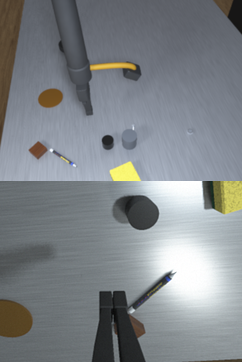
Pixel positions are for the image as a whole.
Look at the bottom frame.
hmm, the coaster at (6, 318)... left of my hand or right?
That's left.
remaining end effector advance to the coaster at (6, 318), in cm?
Still 10.4 centimetres.
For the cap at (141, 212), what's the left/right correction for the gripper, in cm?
Best guess: 3.7 centimetres to the right.
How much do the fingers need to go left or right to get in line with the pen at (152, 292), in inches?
Roughly 2.8 inches to the right for the pen at (152, 292).
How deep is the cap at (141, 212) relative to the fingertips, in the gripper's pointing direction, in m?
Estimated 0.090 metres.
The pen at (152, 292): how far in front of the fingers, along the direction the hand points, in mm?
105 millimetres from the fingertips.
